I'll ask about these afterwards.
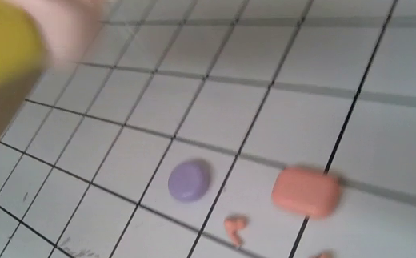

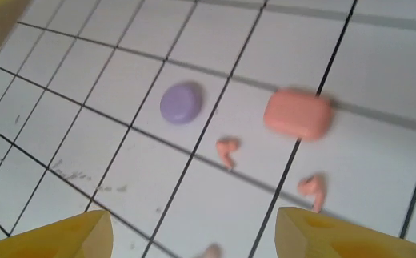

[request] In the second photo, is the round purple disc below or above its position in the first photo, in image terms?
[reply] above
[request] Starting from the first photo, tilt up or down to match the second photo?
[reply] down
